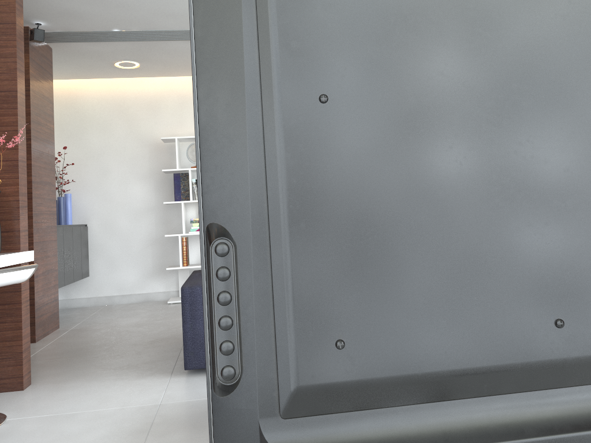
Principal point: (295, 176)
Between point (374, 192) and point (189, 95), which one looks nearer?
point (374, 192)

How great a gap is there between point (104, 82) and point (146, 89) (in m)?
0.48

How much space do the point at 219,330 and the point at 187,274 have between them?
18.3 ft

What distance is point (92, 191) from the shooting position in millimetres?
5788

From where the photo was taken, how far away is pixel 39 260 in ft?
13.6

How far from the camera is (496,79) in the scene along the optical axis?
0.47m

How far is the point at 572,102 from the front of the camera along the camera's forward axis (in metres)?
0.48

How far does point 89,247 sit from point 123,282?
55cm

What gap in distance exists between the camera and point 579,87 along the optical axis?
19.0 inches

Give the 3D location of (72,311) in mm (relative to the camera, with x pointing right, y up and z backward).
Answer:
(-2377, -1441, -5432)

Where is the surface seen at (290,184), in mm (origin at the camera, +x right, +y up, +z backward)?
(-4, -8, -441)

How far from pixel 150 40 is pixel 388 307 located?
4.65 m

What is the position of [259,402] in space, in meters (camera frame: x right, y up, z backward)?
(-0.03, -0.19, -0.43)

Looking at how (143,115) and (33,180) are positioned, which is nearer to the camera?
(33,180)

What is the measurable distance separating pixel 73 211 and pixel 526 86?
5.95 meters

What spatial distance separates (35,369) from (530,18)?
3.59 m

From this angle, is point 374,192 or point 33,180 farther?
point 33,180

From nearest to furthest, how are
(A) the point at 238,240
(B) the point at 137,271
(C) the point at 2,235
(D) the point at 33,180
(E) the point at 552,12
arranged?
(A) the point at 238,240
(E) the point at 552,12
(C) the point at 2,235
(D) the point at 33,180
(B) the point at 137,271

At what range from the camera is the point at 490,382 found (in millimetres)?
451

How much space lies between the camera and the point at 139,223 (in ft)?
19.1

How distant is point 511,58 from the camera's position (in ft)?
1.56

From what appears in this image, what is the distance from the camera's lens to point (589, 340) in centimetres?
46

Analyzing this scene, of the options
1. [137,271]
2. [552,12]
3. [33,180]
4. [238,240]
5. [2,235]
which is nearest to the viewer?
[238,240]
